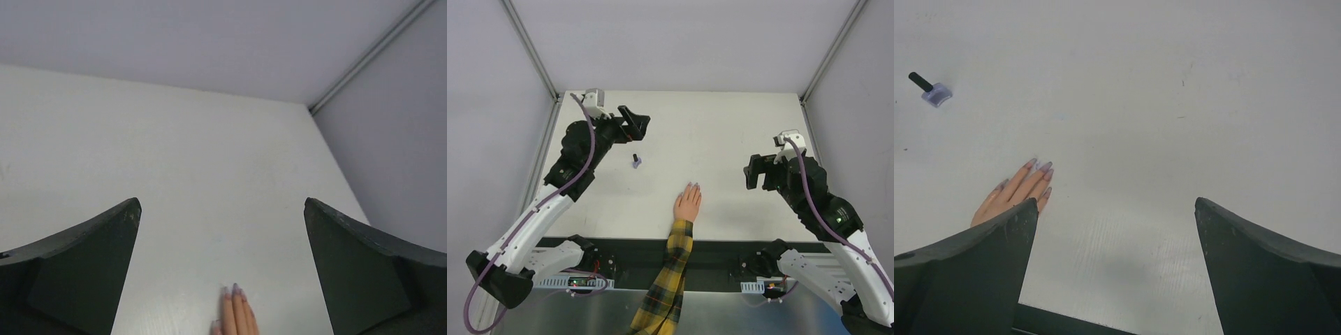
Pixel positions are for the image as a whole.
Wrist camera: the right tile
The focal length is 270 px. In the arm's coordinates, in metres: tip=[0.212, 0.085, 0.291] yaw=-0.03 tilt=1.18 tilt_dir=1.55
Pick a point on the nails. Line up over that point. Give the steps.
Nails: pixel (1041, 168)
Going straight down, the gripper lands at: (1123, 237)
Offset right in the image: about -0.134 m
Offset up in the image: about 0.110 m
Image right, in the arm's axes = (cos(yaw), sin(yaw)) = (cos(-0.03), sin(-0.03)) = (1.000, -0.030)
Image up, in the arm's axes = (-sin(yaw), cos(yaw)) = (0.030, 1.000)
Move = offset right * image right + offset up * image up = -0.134 * (1.000, -0.030) + 0.110 * (0.030, 1.000) = (-0.131, 0.114) m
Target = tip + move = (0.212, 0.085) + (-0.131, 0.114) = (0.081, 0.199) m
Length of the move = sqrt((-0.131)^2 + 0.114^2) = 0.174 m
Already lined up (within 0.02 m)? 0.174 >= 0.02, so no
